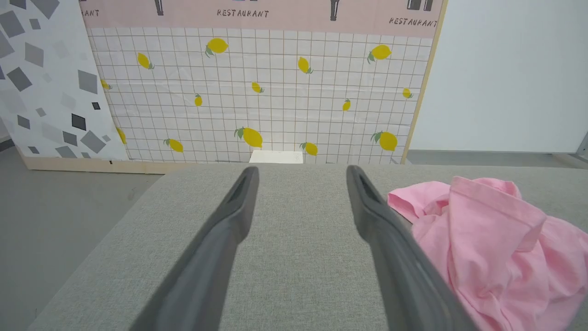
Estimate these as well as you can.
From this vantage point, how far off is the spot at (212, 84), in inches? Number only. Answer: 32.4
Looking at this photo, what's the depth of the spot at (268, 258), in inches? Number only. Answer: 10.3
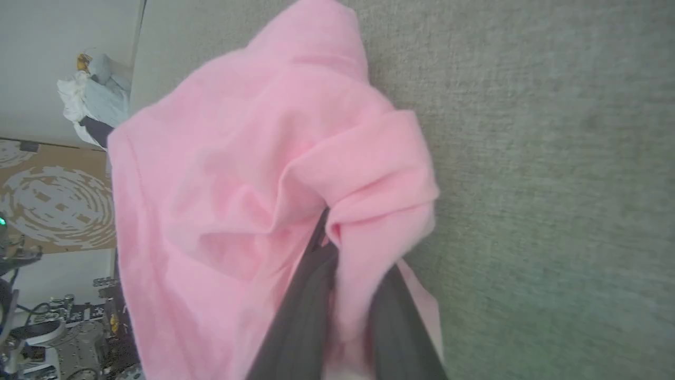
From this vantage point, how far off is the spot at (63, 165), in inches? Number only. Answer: 48.6
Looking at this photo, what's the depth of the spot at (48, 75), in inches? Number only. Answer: 48.1
